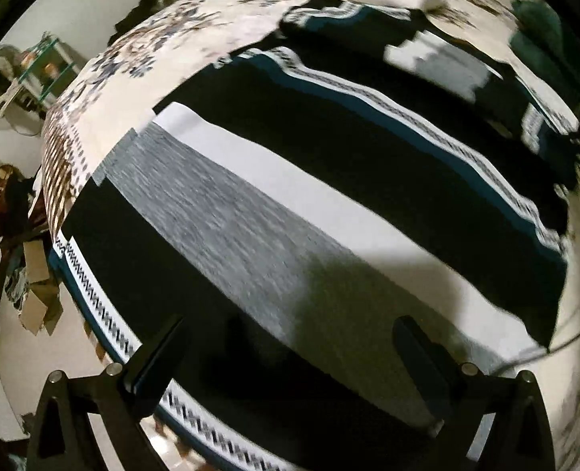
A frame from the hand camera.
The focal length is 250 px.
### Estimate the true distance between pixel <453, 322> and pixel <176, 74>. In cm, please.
37.9 centimetres.

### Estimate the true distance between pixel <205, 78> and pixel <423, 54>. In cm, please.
25.7 centimetres.

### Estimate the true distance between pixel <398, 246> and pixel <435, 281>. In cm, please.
3.4 centimetres.

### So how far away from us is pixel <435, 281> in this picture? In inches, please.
5.2 inches.

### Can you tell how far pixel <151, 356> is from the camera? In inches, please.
2.8 inches.

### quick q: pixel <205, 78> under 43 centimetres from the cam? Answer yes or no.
Yes.

